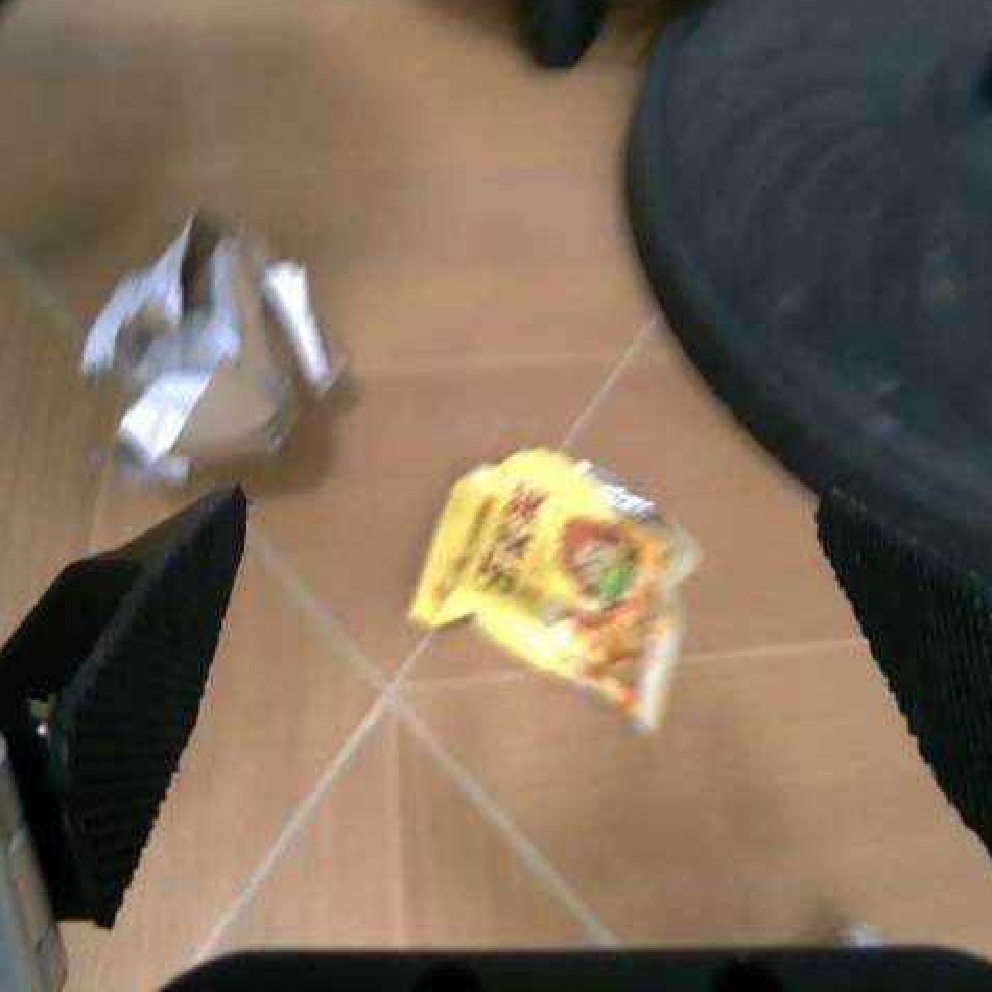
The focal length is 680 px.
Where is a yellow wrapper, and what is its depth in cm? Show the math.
Location: (560, 577)
Edge pixels: (440, 514), (684, 629)
Span in pixels = sqrt((684 - 440)^2 + (629 - 514)^2) = 270 px
True span ≈ 12.8 cm
Distance = focal length * true span / span in pixels = 680 * 12.8 / 270 = 32.2 cm
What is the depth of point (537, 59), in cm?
51.9
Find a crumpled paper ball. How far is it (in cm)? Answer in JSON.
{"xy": [203, 366], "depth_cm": 30.3}
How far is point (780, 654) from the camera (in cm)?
33.5
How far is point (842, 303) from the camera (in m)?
0.37
